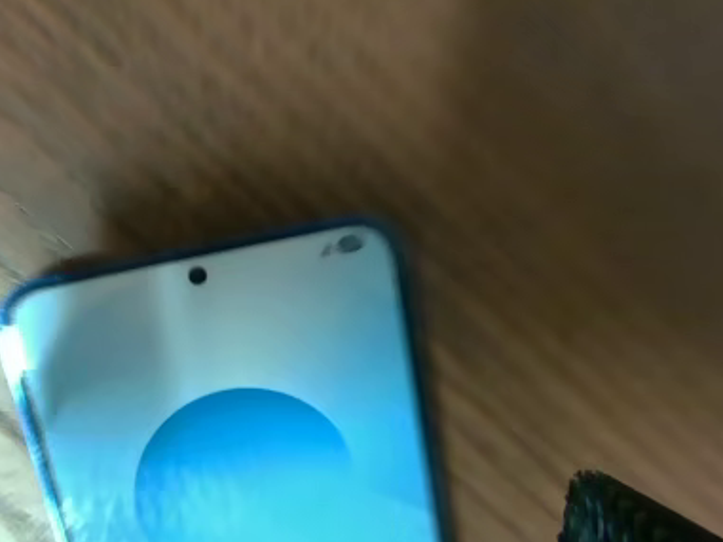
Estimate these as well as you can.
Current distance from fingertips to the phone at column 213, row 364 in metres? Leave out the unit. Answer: 0.03
